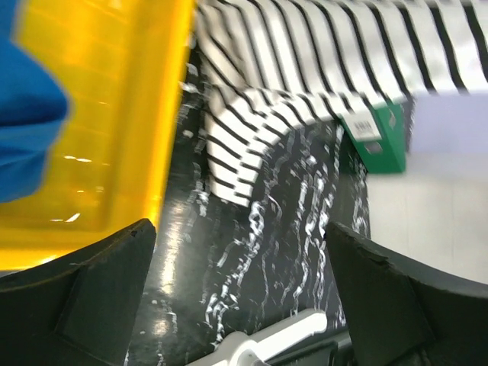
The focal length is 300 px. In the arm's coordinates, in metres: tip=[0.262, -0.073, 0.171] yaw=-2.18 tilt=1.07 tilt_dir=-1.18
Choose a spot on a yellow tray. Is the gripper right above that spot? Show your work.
Yellow tray: at (116, 52)
Where the gripper would land: (147, 207)
Error right in the image ≈ -0.002 m
Error up in the image ≈ 0.128 m
Image right, in the arm's axes = (cos(yaw), sin(yaw)) = (cos(-2.18), sin(-2.18)) = (-0.572, -0.820)
Image up, in the arm's axes = (-sin(yaw), cos(yaw)) = (0.820, -0.572)
Move = error right * image right + error up * image up = -0.002 * (-0.572, -0.820) + 0.128 * (0.820, -0.572) = (0.106, -0.072) m
Target = tip + move = (0.262, -0.073) + (0.106, -0.072) = (0.368, -0.145) m
Length of the move = sqrt(0.106^2 + (-0.072)^2) = 0.128 m
Lined up (within 0.02 m)? 0.128 >= 0.02, so no
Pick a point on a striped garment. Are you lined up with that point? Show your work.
Striped garment: at (290, 64)
Where the gripper would land: (147, 207)
Error right in the image ≈ 0.122 m
Error up in the image ≈ 0.128 m
Image right, in the arm's axes = (cos(yaw), sin(yaw)) = (cos(-2.18), sin(-2.18)) = (-0.572, -0.820)
Image up, in the arm's axes = (-sin(yaw), cos(yaw)) = (0.820, -0.572)
Move = error right * image right + error up * image up = 0.122 * (-0.572, -0.820) + 0.128 * (0.820, -0.572) = (0.035, -0.173) m
Target = tip + move = (0.262, -0.073) + (0.035, -0.173) = (0.297, -0.246) m
Length of the move = sqrt(0.035^2 + (-0.173)^2) = 0.177 m
Lined up (within 0.02 m)? 0.177 >= 0.02, so no
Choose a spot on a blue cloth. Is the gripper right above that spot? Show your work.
Blue cloth: at (33, 102)
Where the gripper would land: (147, 207)
Error right in the image ≈ -0.067 m
Error up in the image ≈ 0.069 m
Image right, in the arm's axes = (cos(yaw), sin(yaw)) = (cos(-2.18), sin(-2.18)) = (-0.572, -0.820)
Image up, in the arm's axes = (-sin(yaw), cos(yaw)) = (0.820, -0.572)
Move = error right * image right + error up * image up = -0.067 * (-0.572, -0.820) + 0.069 * (0.820, -0.572) = (0.095, 0.015) m
Target = tip + move = (0.262, -0.073) + (0.095, 0.015) = (0.357, -0.058) m
Length of the move = sqrt(0.095^2 + 0.015^2) = 0.096 m
Lined up (within 0.02 m)? 0.096 >= 0.02, so no
